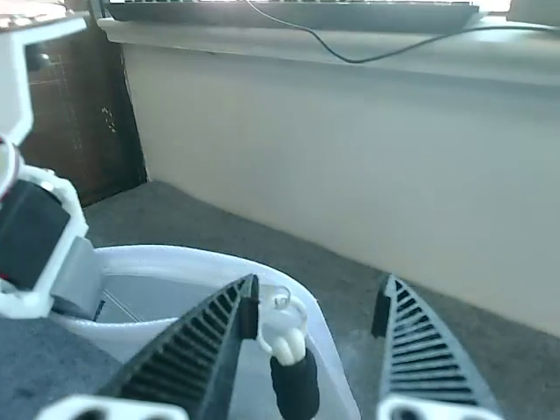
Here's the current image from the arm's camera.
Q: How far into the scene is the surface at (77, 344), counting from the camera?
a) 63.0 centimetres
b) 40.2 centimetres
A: b)
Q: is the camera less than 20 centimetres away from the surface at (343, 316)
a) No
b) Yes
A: a)
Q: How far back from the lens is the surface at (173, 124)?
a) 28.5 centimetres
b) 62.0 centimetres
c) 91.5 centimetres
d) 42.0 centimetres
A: b)
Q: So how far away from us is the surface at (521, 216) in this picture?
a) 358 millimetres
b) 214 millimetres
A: a)
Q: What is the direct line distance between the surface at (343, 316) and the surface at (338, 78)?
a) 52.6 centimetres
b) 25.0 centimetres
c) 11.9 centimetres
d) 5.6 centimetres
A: b)
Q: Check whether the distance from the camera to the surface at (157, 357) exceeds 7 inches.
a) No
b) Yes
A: a)
